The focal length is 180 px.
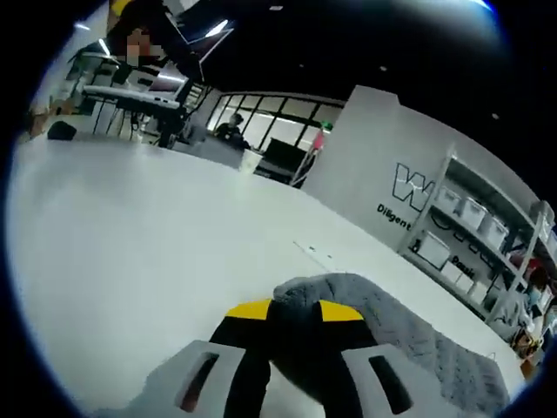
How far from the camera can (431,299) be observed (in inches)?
13.65

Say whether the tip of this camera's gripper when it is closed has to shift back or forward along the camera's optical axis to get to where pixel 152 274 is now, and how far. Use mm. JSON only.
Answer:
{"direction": "back", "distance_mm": 26}

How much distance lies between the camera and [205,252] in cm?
16.2

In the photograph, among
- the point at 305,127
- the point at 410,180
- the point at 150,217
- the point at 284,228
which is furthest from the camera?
the point at 305,127

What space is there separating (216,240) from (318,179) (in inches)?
102.89

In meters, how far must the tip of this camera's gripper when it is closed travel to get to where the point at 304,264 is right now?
0.112

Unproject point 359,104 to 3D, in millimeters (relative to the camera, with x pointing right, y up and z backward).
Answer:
(1077, 1724, -2296)

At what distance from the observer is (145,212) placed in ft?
0.512

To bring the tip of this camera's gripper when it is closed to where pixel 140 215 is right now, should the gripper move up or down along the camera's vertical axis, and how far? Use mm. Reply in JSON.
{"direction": "up", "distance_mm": 57}

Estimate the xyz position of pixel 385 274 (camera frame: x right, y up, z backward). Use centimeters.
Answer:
(21.9, -12.9, -36.0)

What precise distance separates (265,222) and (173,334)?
0.247 metres

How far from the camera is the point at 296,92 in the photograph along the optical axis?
3.704 meters

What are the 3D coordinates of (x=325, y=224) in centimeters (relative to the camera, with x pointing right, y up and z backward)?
(10.5, -2.0, -52.4)

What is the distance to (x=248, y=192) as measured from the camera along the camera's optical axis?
43.0 centimetres

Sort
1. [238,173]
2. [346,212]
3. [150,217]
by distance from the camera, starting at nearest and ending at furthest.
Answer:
[150,217], [238,173], [346,212]

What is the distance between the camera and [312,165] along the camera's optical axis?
2594 mm

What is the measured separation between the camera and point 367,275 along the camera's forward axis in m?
0.306

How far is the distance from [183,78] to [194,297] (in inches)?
18.34

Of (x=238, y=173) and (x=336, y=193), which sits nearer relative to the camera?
(x=238, y=173)

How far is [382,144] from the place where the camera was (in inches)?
87.00

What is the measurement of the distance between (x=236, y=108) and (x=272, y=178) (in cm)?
426.1

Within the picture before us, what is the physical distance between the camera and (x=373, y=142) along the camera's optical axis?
2.265 metres

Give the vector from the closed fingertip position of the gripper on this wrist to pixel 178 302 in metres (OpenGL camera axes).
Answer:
(-0.084, -0.001, 0.031)

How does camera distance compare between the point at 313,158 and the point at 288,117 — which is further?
the point at 288,117

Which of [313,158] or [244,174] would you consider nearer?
[244,174]

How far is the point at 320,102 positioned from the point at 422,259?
357.4 centimetres

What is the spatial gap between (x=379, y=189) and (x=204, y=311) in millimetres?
2563
